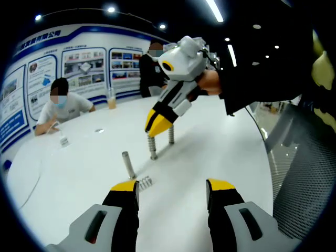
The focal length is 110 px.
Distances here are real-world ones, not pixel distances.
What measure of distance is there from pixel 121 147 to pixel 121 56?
8.270 ft

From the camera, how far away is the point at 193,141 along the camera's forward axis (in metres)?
0.321

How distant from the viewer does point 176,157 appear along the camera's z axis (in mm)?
253

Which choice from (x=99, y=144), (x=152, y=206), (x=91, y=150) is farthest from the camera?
(x=99, y=144)

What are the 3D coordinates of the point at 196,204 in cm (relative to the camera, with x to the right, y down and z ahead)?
(3.9, 11.5, 13.7)

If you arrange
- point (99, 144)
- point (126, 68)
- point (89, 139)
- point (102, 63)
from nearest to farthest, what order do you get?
point (99, 144), point (89, 139), point (102, 63), point (126, 68)

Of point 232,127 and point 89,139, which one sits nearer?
point 89,139

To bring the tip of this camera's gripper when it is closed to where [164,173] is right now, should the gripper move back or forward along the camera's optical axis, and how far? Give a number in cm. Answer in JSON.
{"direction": "forward", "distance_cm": 9.0}

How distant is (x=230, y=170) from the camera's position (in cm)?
19.8

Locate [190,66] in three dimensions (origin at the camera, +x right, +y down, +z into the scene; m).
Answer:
(0.034, -0.106, 0.167)

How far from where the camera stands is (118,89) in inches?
84.11

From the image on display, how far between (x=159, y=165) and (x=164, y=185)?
57mm

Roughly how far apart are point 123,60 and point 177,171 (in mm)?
2643

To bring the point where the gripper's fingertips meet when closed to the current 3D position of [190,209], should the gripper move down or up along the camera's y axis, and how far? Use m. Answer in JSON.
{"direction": "down", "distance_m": 0.060}

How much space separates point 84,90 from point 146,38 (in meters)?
2.096

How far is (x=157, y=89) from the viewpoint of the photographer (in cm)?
143.4

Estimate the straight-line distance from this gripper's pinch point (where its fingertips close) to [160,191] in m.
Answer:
0.070

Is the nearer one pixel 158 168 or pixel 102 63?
pixel 158 168

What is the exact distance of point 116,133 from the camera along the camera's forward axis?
38.8 centimetres

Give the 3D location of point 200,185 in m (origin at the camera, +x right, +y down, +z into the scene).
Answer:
(0.053, 0.099, 0.172)

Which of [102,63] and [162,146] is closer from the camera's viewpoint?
[162,146]

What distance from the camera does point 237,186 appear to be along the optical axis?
0.155m

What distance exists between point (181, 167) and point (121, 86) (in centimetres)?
247.3

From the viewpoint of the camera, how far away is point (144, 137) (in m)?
0.348

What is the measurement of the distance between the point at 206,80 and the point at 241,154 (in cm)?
20.1

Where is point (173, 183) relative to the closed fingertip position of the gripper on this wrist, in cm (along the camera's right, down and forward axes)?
(0.1, 3.8, 6.7)

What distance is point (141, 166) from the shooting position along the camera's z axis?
22.5cm
